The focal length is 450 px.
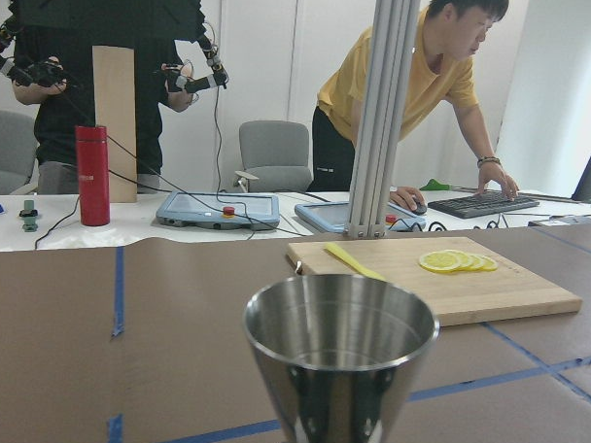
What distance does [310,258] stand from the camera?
63.1 centimetres

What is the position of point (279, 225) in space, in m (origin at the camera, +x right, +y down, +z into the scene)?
(-0.040, 0.011, 1.133)

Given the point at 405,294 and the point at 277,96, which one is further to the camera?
the point at 277,96

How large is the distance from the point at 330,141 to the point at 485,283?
4.381 ft

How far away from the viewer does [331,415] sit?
0.149 metres

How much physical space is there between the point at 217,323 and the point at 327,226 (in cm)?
62.3

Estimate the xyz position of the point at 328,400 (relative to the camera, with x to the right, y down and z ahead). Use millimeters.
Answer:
(11, 59, 147)

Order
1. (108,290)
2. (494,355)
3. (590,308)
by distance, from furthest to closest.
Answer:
1. (590,308)
2. (108,290)
3. (494,355)

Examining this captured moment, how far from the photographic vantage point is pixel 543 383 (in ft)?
1.404

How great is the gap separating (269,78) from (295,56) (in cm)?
19.1

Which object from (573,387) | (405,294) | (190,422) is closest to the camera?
(405,294)

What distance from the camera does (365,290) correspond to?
20.1cm

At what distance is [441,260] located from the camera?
2.113ft

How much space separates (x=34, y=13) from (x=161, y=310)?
0.908 metres

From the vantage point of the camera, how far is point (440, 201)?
145.4 centimetres

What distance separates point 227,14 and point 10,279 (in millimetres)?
2166

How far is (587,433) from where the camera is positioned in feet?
1.197

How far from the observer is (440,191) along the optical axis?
1.661 meters

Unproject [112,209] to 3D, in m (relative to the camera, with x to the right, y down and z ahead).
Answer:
(-0.470, -0.031, 1.162)

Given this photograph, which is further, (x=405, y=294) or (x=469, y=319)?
(x=469, y=319)

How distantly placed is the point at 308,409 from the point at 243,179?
2202 mm

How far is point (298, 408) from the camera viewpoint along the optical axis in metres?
0.153

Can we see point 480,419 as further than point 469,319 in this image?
No
